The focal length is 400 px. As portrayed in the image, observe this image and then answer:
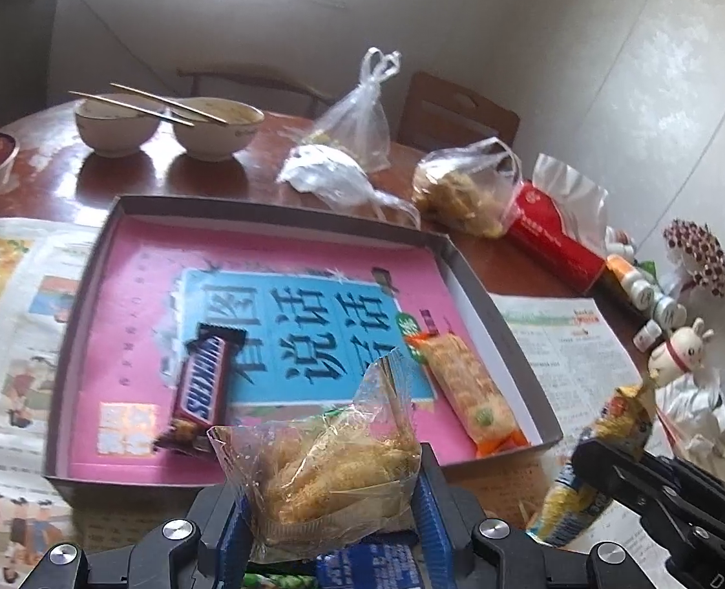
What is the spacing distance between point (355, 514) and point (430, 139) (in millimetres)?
1337

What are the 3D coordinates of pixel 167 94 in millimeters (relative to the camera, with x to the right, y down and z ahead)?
(-617, -679, 1080)

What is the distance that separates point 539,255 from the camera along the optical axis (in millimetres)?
557

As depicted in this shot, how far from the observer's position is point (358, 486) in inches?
3.86

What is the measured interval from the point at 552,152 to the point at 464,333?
3.645 ft

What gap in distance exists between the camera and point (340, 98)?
48.69 inches

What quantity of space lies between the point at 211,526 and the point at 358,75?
1367 mm

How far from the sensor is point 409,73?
119.9 cm

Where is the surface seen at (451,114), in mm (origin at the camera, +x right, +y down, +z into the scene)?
(302, -614, 1236)

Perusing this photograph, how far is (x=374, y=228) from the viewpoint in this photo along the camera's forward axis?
370 mm

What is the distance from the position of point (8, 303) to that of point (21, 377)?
69 mm

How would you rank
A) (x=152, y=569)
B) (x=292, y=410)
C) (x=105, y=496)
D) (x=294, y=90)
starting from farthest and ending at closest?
(x=294, y=90)
(x=292, y=410)
(x=105, y=496)
(x=152, y=569)

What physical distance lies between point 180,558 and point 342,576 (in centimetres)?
11.8

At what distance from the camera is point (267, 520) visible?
9.2cm

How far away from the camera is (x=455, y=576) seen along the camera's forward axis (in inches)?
2.53

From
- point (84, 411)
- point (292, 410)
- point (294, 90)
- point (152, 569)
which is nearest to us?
point (152, 569)

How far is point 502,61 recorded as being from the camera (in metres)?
1.244

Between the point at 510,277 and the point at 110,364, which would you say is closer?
the point at 110,364

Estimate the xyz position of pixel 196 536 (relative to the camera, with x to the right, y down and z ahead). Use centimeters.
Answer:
(-3.5, 5.0, 6.7)

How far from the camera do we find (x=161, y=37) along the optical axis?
94.7 centimetres

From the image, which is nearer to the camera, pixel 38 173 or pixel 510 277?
pixel 38 173

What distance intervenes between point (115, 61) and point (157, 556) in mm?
1405

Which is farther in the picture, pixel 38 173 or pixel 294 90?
pixel 294 90
